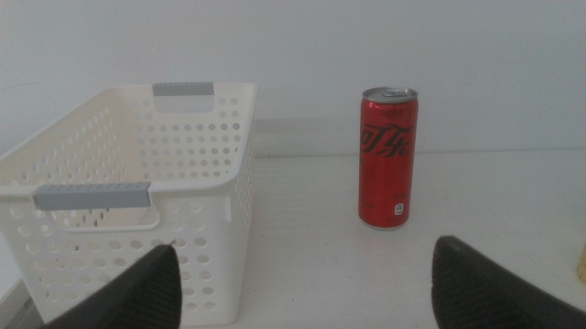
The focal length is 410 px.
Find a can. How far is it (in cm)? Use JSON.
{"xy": [387, 157], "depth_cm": 40.2}
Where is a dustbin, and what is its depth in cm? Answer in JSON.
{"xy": [137, 201], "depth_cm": 26.5}
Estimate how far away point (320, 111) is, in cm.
61.6
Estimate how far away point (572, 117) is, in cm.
62.1
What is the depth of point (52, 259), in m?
0.291
